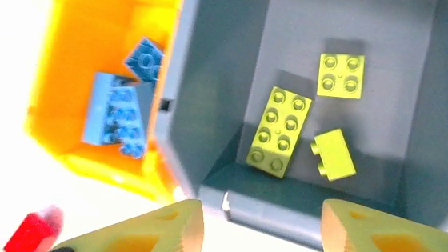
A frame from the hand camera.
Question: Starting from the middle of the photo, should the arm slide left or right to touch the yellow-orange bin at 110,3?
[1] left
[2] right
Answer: [1] left

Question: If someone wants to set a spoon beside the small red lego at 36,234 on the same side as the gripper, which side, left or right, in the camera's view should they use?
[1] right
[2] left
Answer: [1] right

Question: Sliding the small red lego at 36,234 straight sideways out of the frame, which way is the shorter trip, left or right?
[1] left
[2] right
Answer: [1] left

